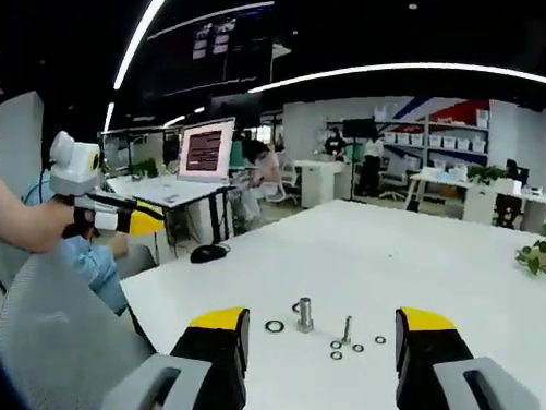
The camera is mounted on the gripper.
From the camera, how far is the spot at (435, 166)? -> 419 centimetres.
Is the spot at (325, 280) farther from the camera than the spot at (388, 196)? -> no
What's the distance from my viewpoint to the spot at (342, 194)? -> 423 centimetres or so.
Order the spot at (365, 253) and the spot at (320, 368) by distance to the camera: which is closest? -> Going with the spot at (320, 368).
